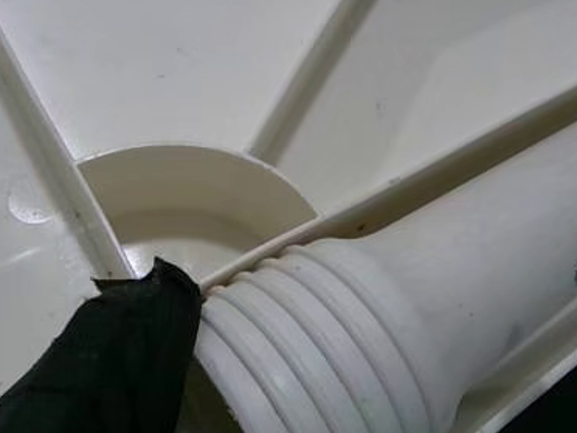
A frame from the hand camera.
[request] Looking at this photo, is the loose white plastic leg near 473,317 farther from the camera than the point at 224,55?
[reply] no
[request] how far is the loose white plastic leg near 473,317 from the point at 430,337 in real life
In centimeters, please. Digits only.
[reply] 1.1
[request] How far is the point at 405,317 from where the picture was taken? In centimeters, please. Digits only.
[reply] 10.3
